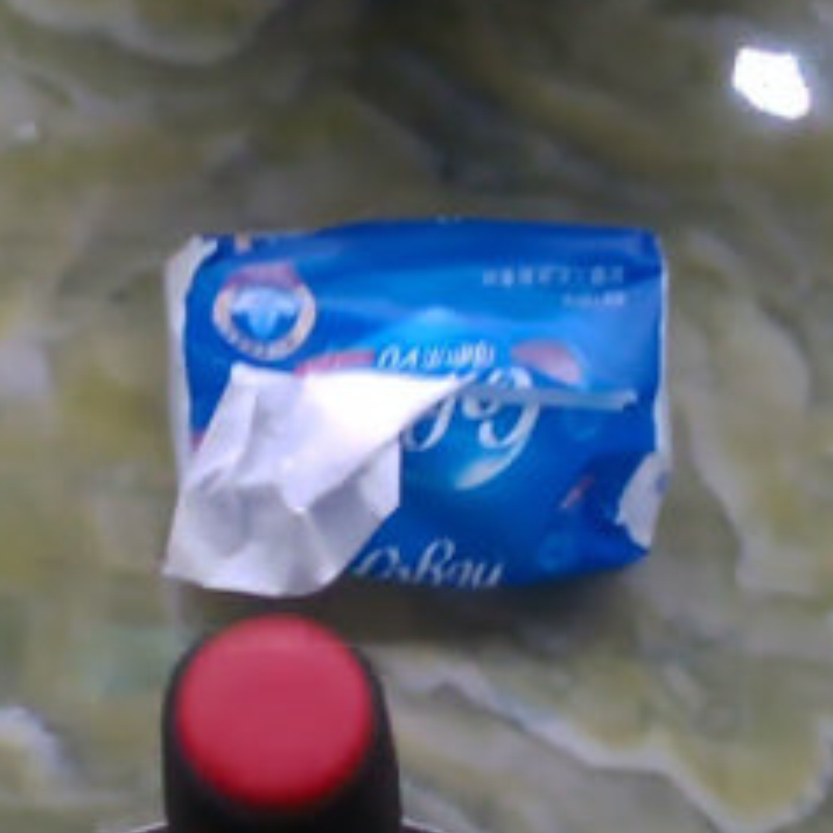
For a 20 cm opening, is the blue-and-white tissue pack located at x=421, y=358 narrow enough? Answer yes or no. Yes
